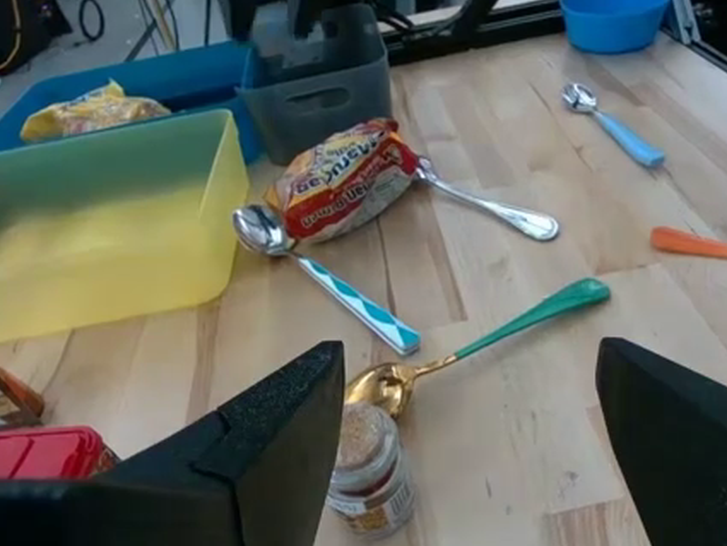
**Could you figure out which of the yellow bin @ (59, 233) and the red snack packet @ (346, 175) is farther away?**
the yellow bin

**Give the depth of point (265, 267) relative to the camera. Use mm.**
425mm

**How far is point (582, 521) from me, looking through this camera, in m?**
0.238m

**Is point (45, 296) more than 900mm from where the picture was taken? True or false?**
false

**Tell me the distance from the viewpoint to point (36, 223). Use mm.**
551mm

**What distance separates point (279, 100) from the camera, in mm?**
485mm

